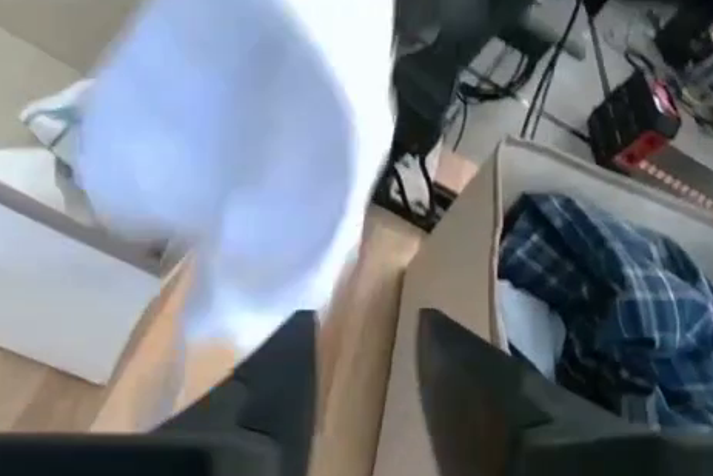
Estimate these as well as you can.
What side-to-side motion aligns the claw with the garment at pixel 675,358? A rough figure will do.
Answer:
About 233 millimeters to the right, I think.
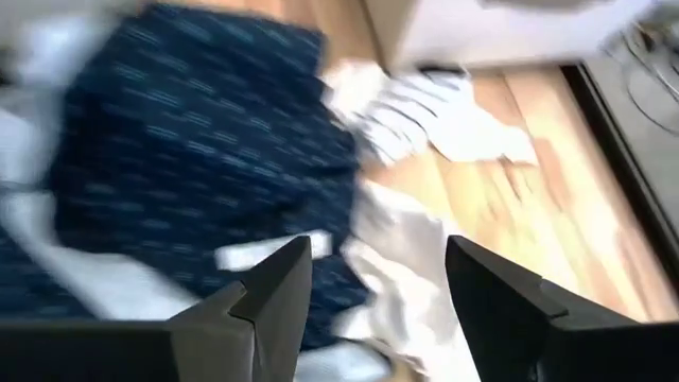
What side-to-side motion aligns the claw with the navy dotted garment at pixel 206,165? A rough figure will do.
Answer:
About 74 millimeters to the left, I think.
